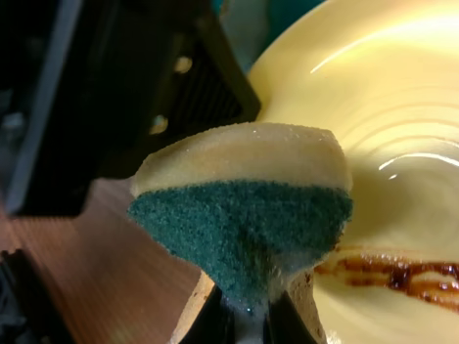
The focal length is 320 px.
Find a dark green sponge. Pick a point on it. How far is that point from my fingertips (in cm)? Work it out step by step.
Where the fingertips would meet: at (246, 291), depth ≈ 9.5 cm
Dark green sponge: at (253, 229), depth ≈ 6.9 cm
Ahead = object depth - fingertip depth = 6.9 - 9.5 = -2.6 cm
Right of the fingertips ≈ 0.2 cm
Down from the fingertips ≈ -2.3 cm
Straight-line distance = √(ahead² + right² + down²) = √((-2.6)² + 0.2² + (-2.3)²) = 3.5 cm
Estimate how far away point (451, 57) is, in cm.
13.2
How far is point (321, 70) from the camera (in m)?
0.16
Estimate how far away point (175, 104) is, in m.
0.12
